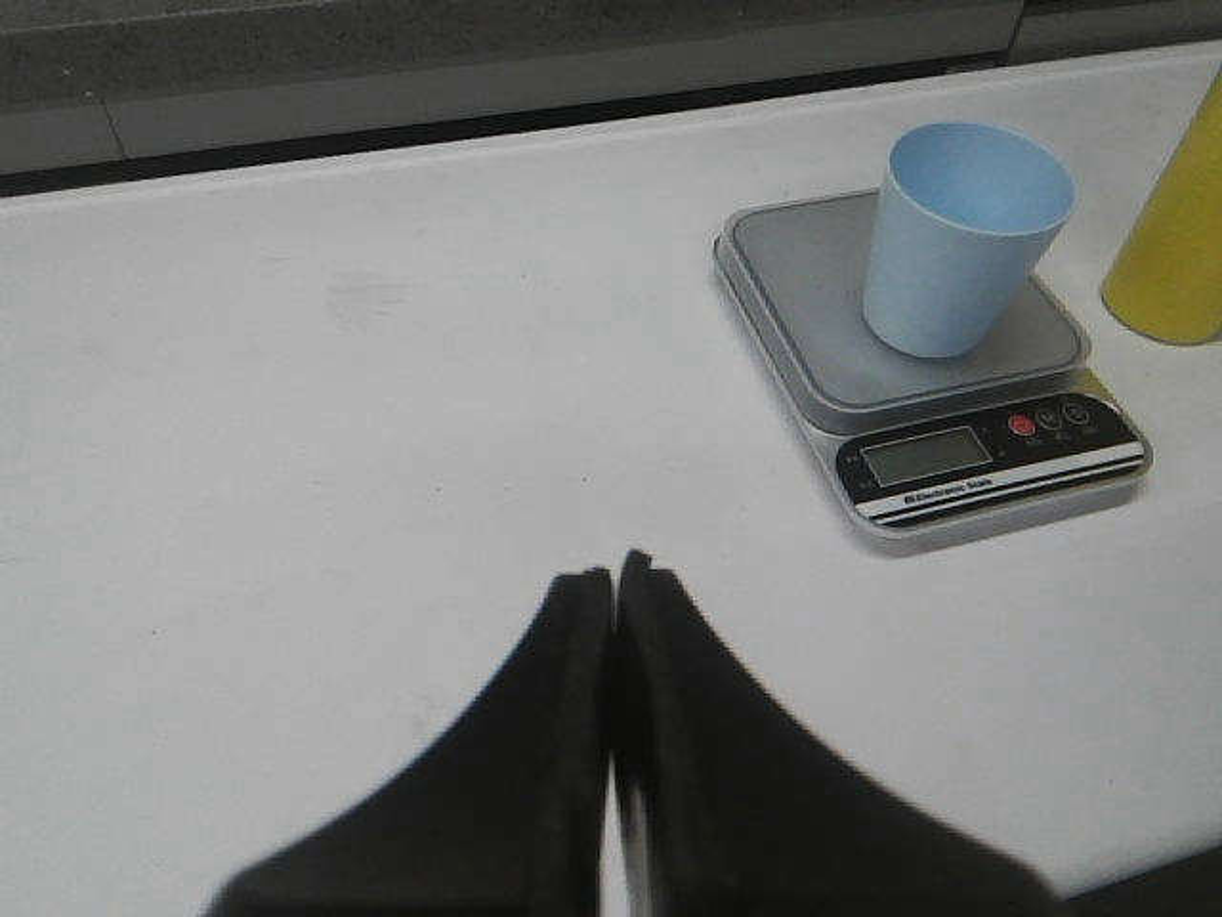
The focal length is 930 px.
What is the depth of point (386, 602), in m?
0.384
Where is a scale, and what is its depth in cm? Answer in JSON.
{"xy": [995, 438], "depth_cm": 42.4}
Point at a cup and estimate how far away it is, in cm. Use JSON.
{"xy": [974, 199], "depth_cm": 42.1}
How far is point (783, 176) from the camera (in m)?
0.584
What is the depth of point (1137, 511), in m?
0.425
